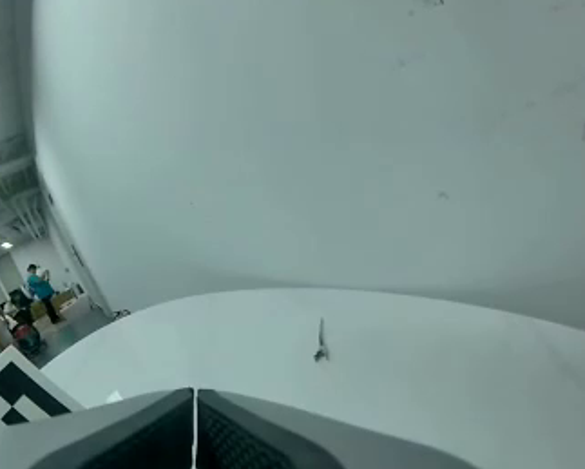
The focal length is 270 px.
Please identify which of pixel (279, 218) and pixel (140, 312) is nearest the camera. pixel (279, 218)
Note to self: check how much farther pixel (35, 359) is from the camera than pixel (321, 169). approx. 1.817 meters
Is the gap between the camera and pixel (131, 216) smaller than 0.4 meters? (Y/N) N
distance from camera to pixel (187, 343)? approx. 0.440 meters
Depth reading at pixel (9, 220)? approx. 2.701 meters
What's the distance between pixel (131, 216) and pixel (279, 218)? approx. 0.724 meters
